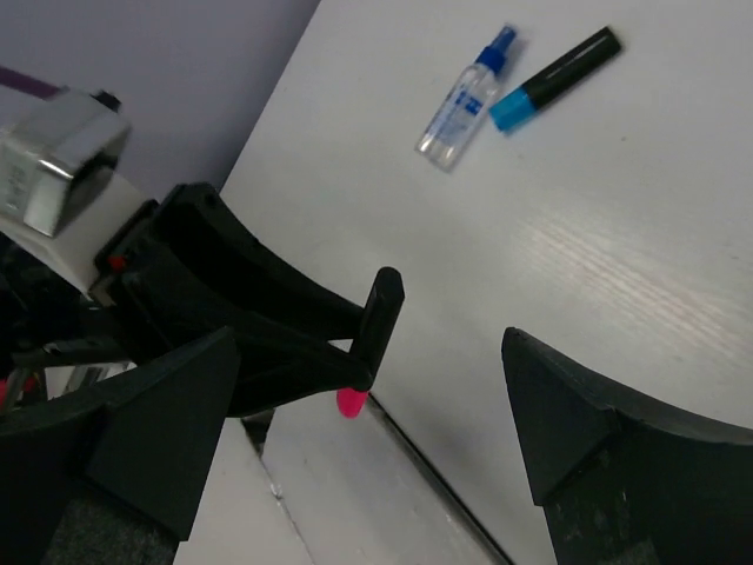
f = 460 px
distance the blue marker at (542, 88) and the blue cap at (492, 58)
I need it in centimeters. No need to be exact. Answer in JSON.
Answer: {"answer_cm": 6}
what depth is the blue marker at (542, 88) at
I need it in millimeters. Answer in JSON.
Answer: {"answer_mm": 359}
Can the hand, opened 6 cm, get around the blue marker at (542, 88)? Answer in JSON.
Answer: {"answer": true}
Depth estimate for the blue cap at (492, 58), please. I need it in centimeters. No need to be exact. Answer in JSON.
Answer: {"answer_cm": 39}
